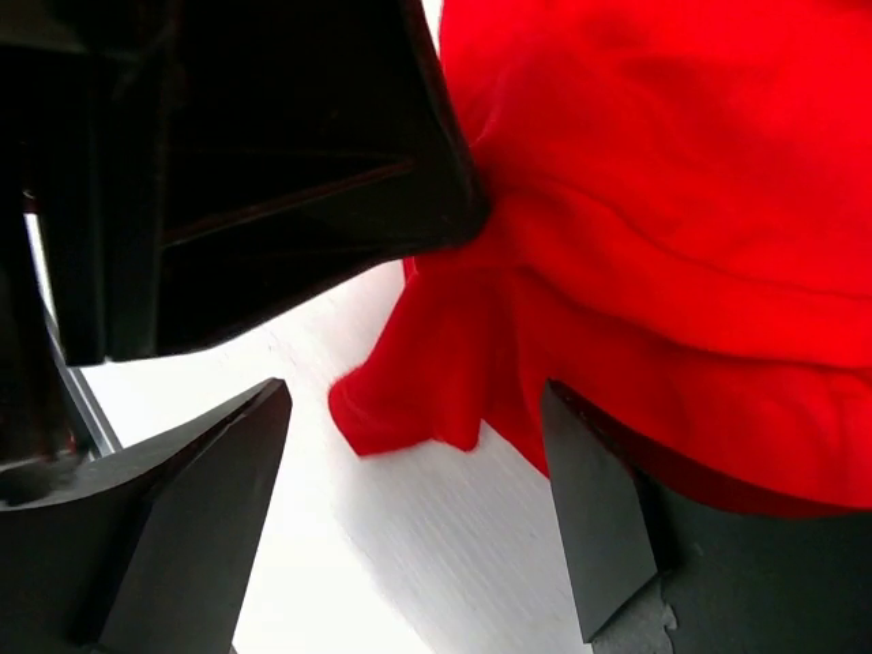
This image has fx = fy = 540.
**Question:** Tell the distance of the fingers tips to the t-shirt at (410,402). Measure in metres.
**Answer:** 0.040 metres

